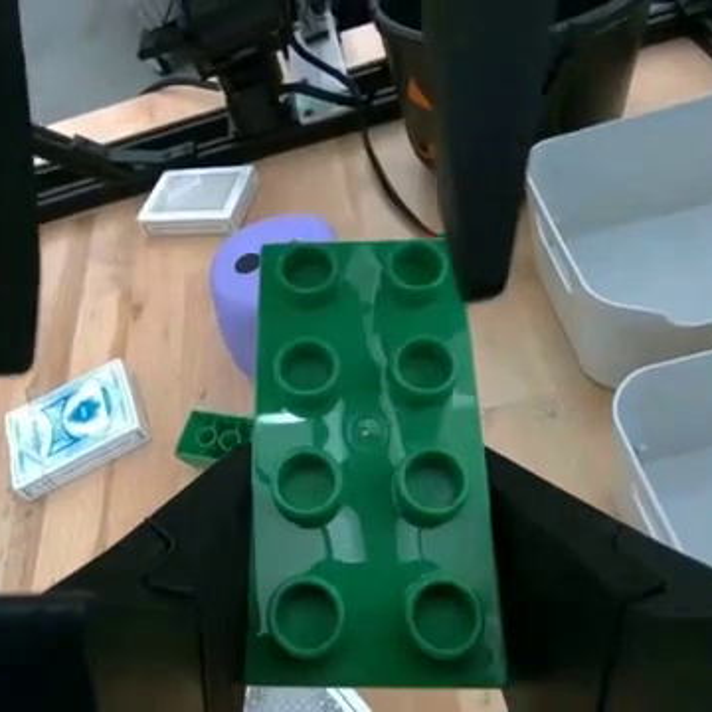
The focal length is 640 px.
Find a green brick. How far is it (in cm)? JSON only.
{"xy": [376, 610], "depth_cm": 7.7}
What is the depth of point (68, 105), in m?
2.601
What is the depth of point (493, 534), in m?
0.084
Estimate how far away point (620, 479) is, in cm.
28.6
